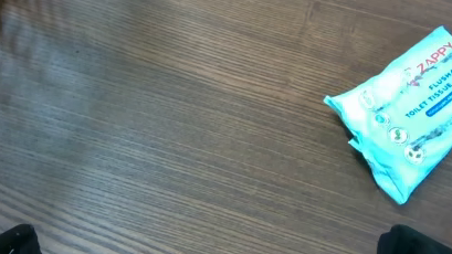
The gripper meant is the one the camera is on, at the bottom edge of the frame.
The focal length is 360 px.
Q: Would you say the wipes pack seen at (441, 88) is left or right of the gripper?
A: Right.
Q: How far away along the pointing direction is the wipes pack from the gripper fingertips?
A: 0.156 m.
